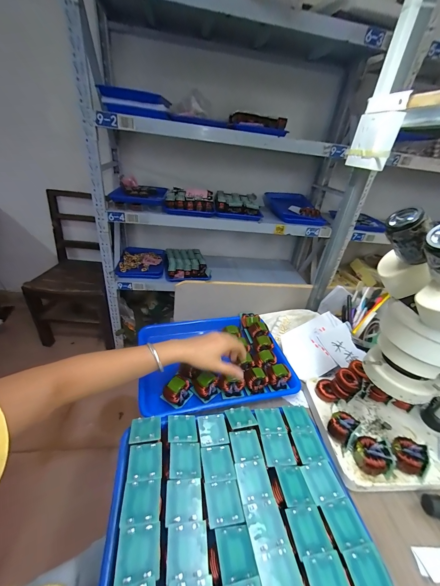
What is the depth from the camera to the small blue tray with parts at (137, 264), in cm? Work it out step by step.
Edges: (115, 267), (163, 270)
Real size across the view ~ 28.5 cm
Size in pixels = sqrt((163 - 115)**2 + (270 - 267)**2) = 48 px
Focal length ~ 240 px
Depth = focal length * real size / size in pixels = 240 * 28.5 / 48 = 142.5 cm
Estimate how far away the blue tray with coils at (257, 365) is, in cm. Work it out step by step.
Edges: (138, 399), (299, 380)
Real size across the view ~ 36.4 cm
Size in pixels = sqrt((299 - 138)**2 + (399 - 380)**2) = 162 px
Depth = focal length * real size / size in pixels = 240 * 36.4 / 162 = 53.9 cm
